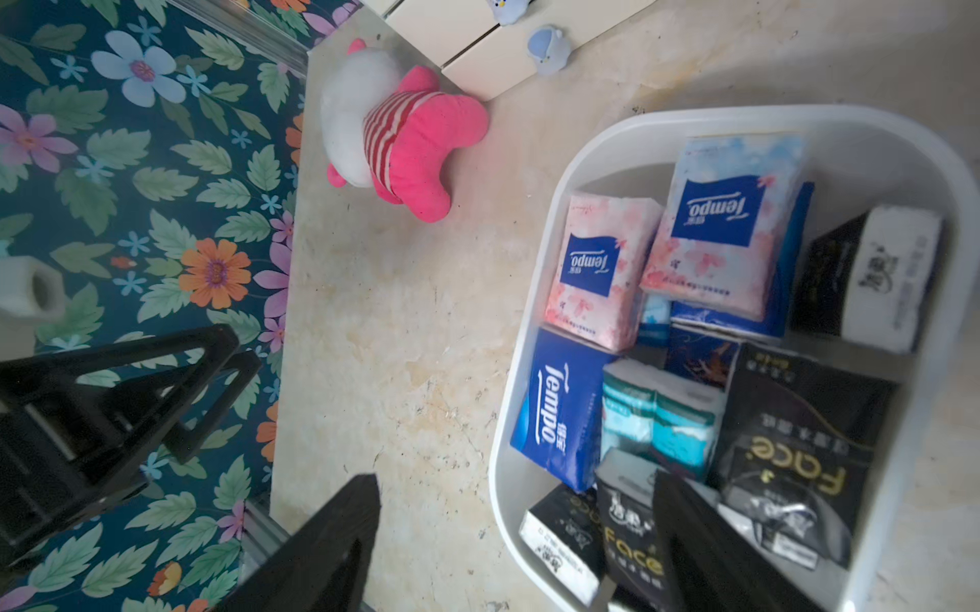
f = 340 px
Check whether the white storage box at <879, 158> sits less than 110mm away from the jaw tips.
nope
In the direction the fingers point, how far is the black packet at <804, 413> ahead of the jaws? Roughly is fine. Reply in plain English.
Something like 31mm.
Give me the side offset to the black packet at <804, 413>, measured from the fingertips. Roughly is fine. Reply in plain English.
Something like 108mm right.
